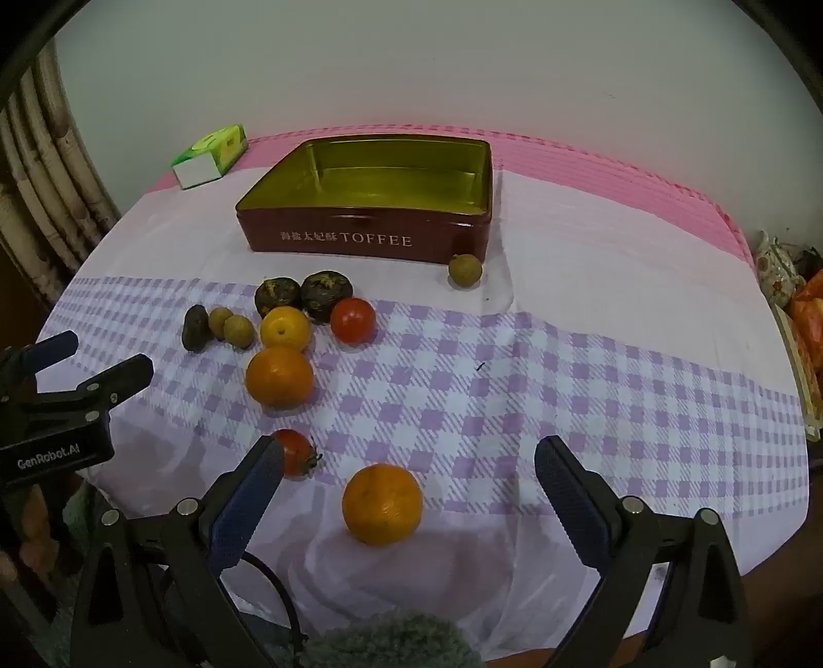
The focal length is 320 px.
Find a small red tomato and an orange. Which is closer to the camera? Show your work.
Small red tomato: pixel (353, 316), depth: about 20.4 cm
Orange: pixel (384, 497), depth: about 13.6 cm
Compare the depths: 13.6 < 20.4
Closer to the camera: orange
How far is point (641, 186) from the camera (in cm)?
35.3
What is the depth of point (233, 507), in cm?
6.7
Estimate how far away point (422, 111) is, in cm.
42.9
